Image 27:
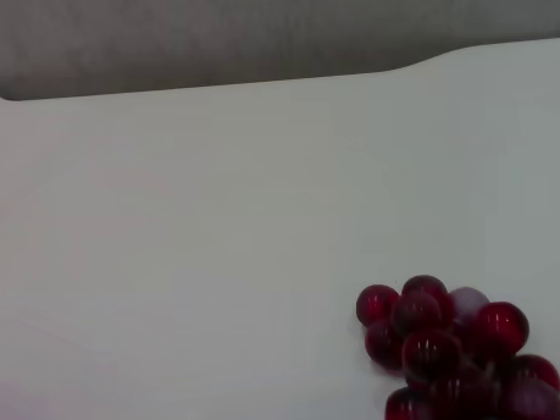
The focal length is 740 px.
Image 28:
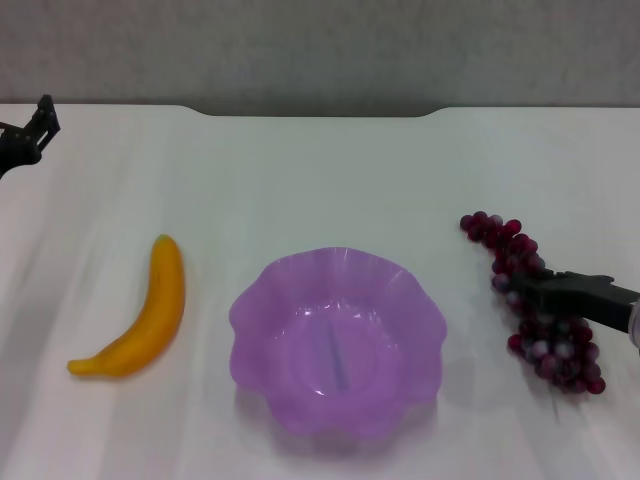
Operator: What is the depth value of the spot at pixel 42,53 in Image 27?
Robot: Somewhere near 620mm.
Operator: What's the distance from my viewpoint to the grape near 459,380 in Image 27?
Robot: I'd say 247mm.
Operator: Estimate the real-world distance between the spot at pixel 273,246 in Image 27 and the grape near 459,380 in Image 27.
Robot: roughly 156mm
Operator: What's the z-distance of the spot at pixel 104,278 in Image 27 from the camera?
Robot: It's about 397mm away.
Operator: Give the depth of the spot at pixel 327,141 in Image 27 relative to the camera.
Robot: I'd say 456mm.
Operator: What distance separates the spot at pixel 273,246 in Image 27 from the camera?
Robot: Estimated at 385mm.
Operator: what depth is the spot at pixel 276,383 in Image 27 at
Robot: It's about 309mm away.
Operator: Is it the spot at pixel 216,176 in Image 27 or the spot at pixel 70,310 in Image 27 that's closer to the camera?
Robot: The closer one is the spot at pixel 70,310 in Image 27.
